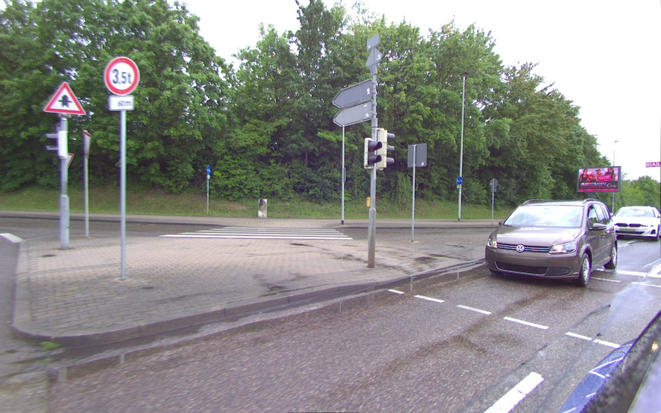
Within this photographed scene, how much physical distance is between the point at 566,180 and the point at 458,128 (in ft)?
94.8

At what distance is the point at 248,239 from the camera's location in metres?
11.0

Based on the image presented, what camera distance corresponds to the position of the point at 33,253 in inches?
309

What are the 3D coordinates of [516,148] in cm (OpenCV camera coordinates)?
(1729, -469, 3099)

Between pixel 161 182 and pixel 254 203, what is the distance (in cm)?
652

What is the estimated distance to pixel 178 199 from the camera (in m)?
23.8

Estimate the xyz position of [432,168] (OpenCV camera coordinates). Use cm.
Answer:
(894, -277, 2880)

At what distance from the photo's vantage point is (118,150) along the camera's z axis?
71.3 feet

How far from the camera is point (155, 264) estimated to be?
6863mm

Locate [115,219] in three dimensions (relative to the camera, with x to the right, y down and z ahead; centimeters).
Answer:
(-1014, 77, 1647)

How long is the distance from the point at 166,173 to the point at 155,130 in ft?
12.7

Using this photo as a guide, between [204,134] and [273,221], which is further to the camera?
[204,134]

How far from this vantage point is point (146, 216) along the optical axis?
60.7 ft

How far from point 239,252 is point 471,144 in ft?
89.8

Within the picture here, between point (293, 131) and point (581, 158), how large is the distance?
38797 millimetres

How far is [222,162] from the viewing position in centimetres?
2392

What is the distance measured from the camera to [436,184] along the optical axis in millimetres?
30214

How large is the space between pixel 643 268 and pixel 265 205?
17.9m

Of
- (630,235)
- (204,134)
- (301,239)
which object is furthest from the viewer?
(204,134)

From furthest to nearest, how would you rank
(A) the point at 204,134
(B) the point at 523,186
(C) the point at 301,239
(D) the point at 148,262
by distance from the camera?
(B) the point at 523,186, (A) the point at 204,134, (C) the point at 301,239, (D) the point at 148,262

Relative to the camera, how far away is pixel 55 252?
26.2ft

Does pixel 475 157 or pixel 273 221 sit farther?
pixel 475 157

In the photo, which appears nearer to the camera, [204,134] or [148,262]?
[148,262]
